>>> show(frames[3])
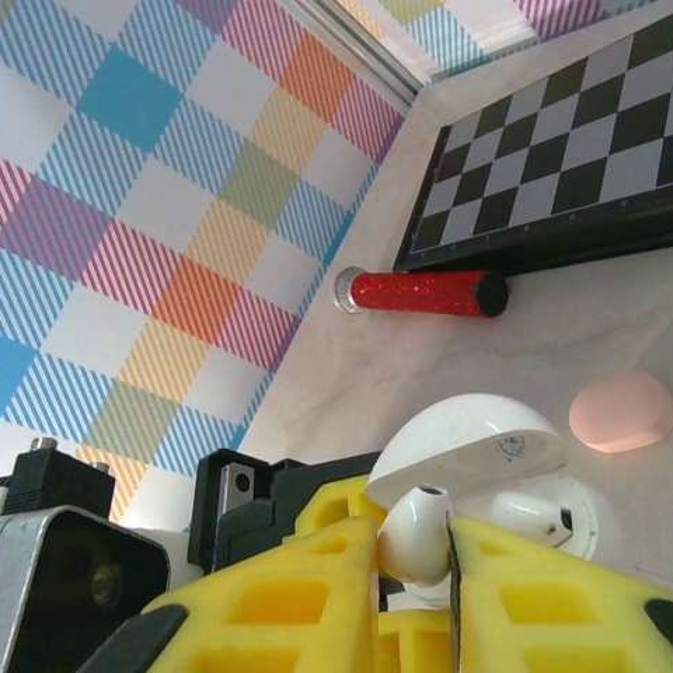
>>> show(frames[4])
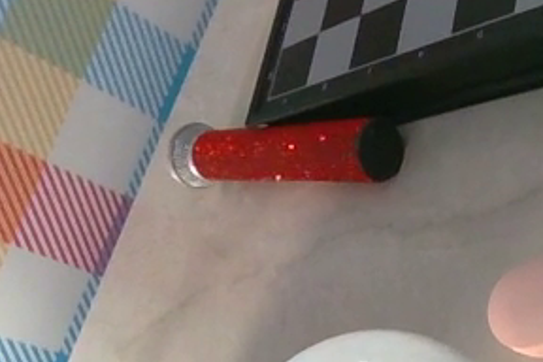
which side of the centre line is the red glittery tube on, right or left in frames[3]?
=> right
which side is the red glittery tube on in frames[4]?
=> right
